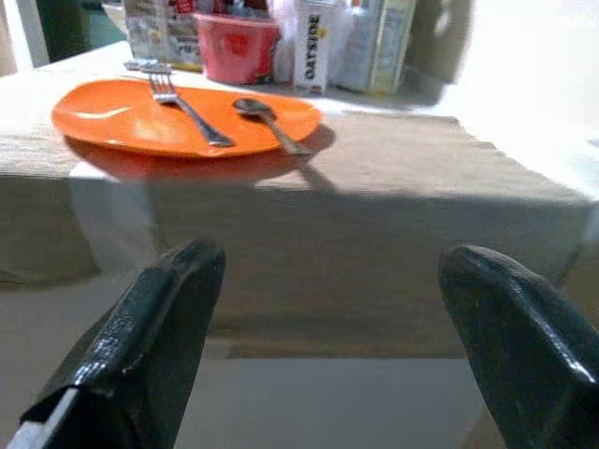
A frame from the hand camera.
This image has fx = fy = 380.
> camera distance: point x=315, y=217 less than the plate located at x=179, y=113? (yes/no)
yes
> the depth at point x=565, y=257? No need to be exact. Tell me briefly.
Depth: 321 mm.
> What distance is point x=166, y=199 from the camera at? No need to be exact. Tell me briefly.
Estimated at 255 mm.
